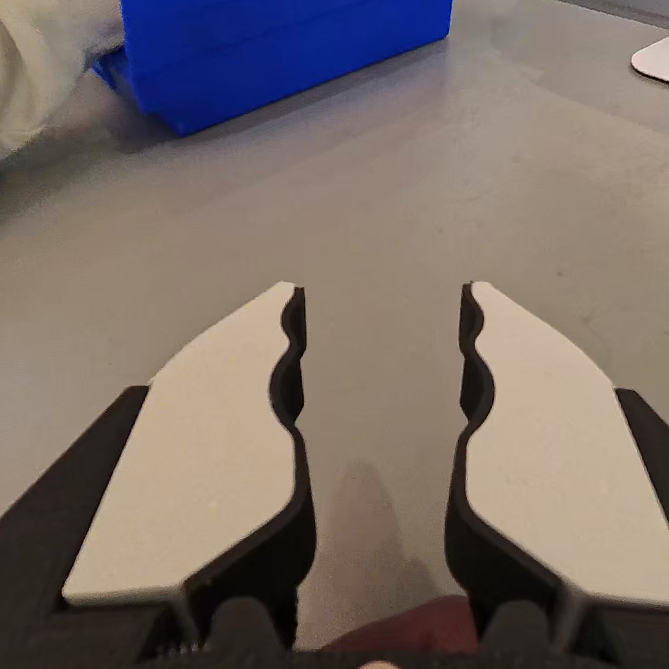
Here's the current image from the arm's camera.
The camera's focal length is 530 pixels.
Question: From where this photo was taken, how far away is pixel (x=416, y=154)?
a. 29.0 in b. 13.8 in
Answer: b

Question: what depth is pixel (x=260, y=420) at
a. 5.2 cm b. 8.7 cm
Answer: b

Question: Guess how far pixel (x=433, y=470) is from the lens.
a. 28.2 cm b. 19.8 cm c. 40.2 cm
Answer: b

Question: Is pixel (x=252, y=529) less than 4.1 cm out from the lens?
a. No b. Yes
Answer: a

